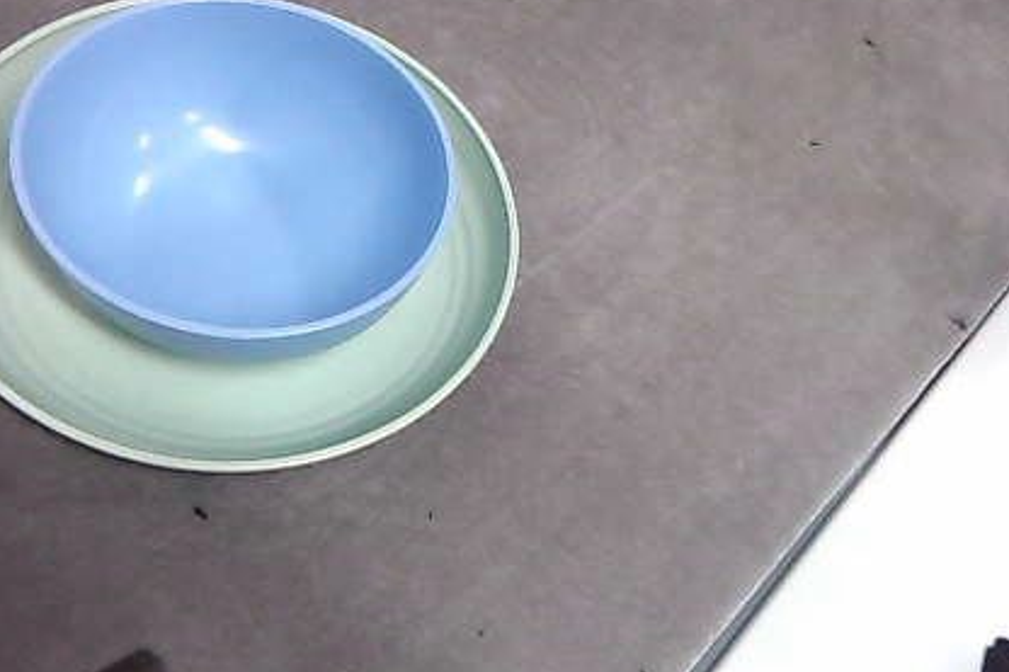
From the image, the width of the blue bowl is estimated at 13.8 centimetres.
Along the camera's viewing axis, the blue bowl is 41.3 centimetres out.
